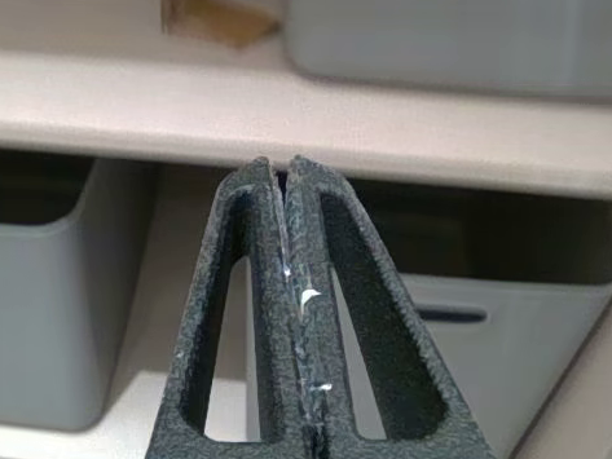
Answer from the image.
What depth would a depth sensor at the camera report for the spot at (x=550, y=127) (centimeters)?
The spot at (x=550, y=127) has a depth from the camera of 50.0 cm.
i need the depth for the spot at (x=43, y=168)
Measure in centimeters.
By my estimate, the spot at (x=43, y=168) is 85.4 cm from the camera.
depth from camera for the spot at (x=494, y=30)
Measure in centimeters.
The camera sees the spot at (x=494, y=30) at a depth of 47.0 cm.
